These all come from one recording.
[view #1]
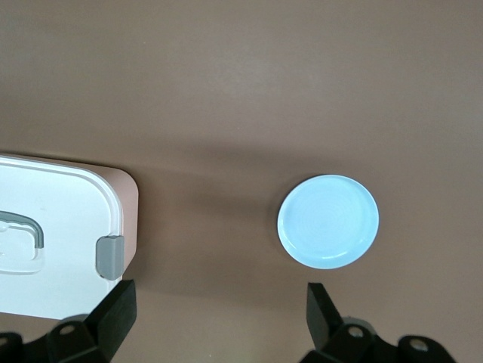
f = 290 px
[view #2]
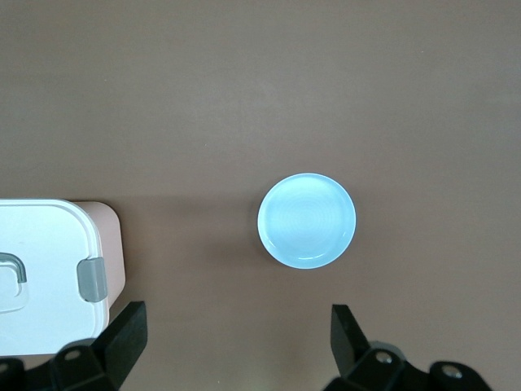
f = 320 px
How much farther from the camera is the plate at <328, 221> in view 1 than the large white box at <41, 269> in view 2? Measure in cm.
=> 10 centimeters
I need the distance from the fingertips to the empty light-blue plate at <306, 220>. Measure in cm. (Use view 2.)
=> roughly 45 centimeters
